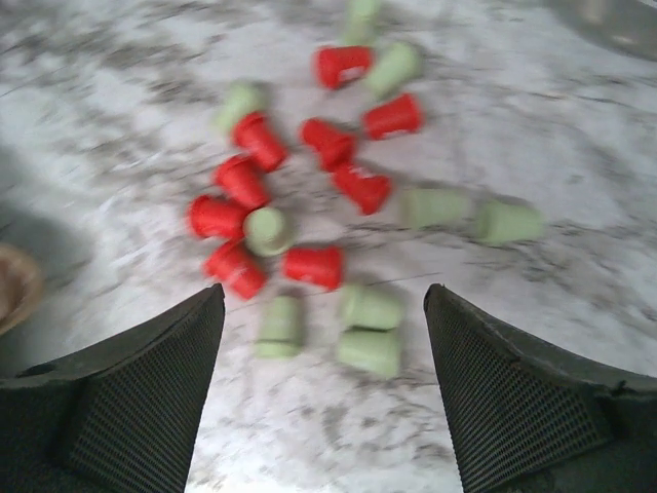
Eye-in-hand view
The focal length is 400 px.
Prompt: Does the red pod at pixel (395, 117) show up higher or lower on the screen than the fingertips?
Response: higher

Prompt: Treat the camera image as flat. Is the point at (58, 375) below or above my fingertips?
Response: below

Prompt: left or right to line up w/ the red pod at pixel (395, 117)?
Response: right

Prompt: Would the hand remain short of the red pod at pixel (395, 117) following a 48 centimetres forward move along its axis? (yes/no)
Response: no

